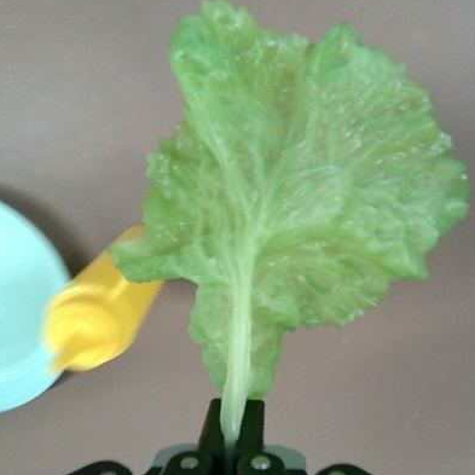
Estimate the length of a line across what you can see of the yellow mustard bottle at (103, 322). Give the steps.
True size: about 4.7 cm
Edge pixels: (54, 296), (133, 339)
Apparent size = sqrt((133 - 54)^2 + (339 - 296)^2) = 90 px
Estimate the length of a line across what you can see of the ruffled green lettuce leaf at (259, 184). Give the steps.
True size: about 11.7 cm
Edge pixels: (145, 281), (401, 65)
Apparent size = sqrt((401 - 145)^2 + (281 - 65)^2) = 335 px
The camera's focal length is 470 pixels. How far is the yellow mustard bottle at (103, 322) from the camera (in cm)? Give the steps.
Distance = focal length * true size / apparent size = 470 * 4.7 / 90 = 24.5 cm
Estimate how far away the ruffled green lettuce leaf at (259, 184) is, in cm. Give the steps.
Distance = focal length * true size / apparent size = 470 * 11.7 / 335 = 16.4 cm
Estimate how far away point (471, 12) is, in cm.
33.7
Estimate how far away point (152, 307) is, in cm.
40.1
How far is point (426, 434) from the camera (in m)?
0.449
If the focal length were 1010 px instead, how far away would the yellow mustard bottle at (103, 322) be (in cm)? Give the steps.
Distance = focal length * true size / apparent size = 1010 * 4.7 / 90 = 52.7 cm
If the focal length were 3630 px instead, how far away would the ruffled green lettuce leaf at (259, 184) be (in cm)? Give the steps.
Distance = focal length * true size / apparent size = 3630 * 11.7 / 335 = 126.8 cm
